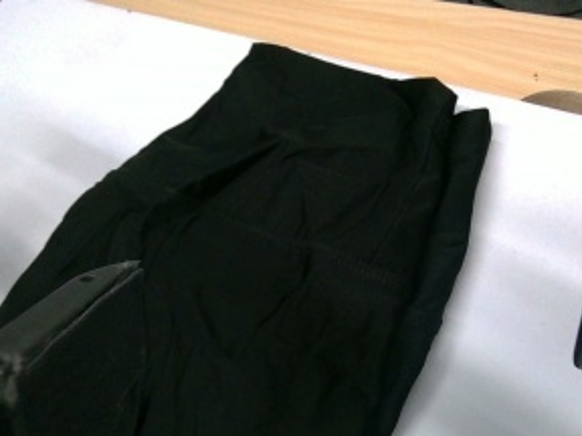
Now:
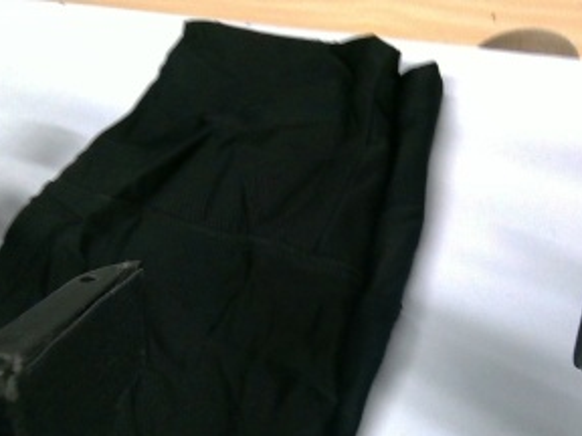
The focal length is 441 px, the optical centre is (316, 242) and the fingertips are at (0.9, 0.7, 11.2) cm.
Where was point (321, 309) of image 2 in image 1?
[370, 315]
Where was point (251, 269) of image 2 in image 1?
[308, 271]
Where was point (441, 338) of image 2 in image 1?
[476, 355]
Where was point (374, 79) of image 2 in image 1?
[433, 117]
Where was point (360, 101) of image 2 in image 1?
[419, 134]
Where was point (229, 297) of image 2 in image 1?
[283, 295]
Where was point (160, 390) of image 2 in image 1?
[207, 375]
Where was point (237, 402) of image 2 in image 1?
[283, 392]
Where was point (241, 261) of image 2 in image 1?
[298, 263]
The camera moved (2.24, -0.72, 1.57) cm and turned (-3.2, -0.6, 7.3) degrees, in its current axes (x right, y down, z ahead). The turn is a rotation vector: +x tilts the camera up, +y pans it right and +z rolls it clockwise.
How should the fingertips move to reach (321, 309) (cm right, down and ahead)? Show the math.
Match in image 1: (370, 315)
Lens distortion: small
Corrected for the turn = (370, 315) rotated by (3.2, 0.6, -7.3) degrees = (382, 282)
Parallax in x = 382 − 321 = 61 px
Pixels from centre = 382 − 316 = 66 px
Depth = (focal length × move right − pixels from centre × move ahead) ÷ parallax = (441 × 2.24 − 66 × 1.57) ÷ 61 = (987.84 − 103.62) ÷ 61 = 884.22 ÷ 61 = 14.5 cm
Right of the camera = (x − centre x) × depth ÷ focal length = (321 − 316) × 14.5 ÷ 441 = 0.2 cm
Down from the camera = (y − centre y) × depth ÷ focal length = (309 − 242) × 14.5 ÷ 441 = 2.2 cm
Offset = (right, down, depth) − fingertips = (0.2, 2.2, 14.5) − (0.9, 0.7, 11.2) = (-0.7, 1.5, 3.3) cm
Would the fingertips close on that exact spot? no
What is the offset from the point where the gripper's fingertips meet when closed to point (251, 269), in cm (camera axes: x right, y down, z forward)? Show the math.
Match in image 1: (308, 271)
Lens distortion: small
Corrected for the turn = (308, 271) rotated by (3.2, 0.6, -7.3) degrees = (315, 247)
Parallax in x = 315 − 251 = 64 px
Pixels from centre = 315 − 316 = -1 px
Depth = (focal length × move right − pixels from centre × move ahead) ÷ parallax = (441 × 2.24 − (-1) × 1.57) ÷ 64 = (987.84 − (-1.57)) ÷ 64 = 989.41 ÷ 64 = 15.5 cm
Right of the camera = (x − centre x) × depth ÷ focal length = (251 − 316) × 15.5 ÷ 441 = -2.3 cm
Down from the camera = (y − centre y) × depth ÷ focal length = (269 − 242) × 15.5 ÷ 441 = 0.9 cm
Offset = (right, down, depth) − fingertips = (-2.3, 0.9, 15.5) − (0.9, 0.7, 11.2) = (-3.2, 0.2, 4.3) cm
Would the fingertips close on that exact spot? no
